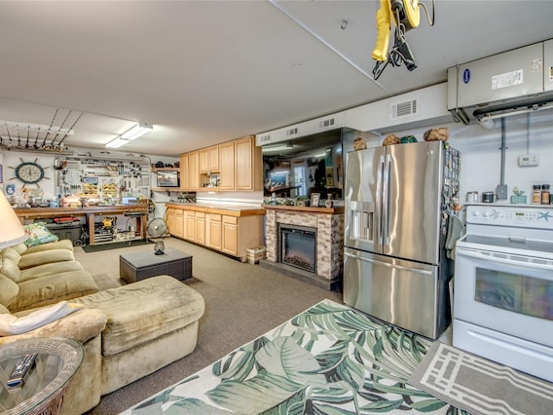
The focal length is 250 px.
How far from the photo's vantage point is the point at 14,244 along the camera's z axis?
3.01 feet

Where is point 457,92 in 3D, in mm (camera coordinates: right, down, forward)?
(1639, -1051, 2351)

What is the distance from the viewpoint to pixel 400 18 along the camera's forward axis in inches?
43.6

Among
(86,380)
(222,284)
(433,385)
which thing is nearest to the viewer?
(86,380)

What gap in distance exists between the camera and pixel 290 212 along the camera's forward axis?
4.12 metres

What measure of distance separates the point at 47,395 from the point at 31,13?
7.10ft

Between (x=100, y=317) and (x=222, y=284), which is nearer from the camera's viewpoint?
(x=100, y=317)

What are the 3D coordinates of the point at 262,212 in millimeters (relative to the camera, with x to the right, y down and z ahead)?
(-286, 102, 4989)

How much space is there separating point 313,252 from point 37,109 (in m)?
4.39

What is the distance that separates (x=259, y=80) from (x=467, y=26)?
171cm

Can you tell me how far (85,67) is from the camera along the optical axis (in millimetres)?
2267

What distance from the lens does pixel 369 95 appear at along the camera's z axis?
3070 mm

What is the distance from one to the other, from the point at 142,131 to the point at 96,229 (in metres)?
3.55

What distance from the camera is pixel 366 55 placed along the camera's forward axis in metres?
2.15

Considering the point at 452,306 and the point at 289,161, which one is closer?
the point at 452,306

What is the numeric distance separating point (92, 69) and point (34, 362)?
7.97 ft

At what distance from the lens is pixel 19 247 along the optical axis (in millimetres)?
3269

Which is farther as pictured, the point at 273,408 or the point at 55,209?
the point at 55,209

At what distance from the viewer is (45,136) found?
4.80 metres

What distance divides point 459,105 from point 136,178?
7.53 meters

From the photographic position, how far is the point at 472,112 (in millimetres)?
2442

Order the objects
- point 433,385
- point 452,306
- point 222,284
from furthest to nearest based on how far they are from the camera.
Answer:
point 222,284 → point 452,306 → point 433,385

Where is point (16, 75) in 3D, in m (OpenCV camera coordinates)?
(-2.55, -1.29, 2.38)
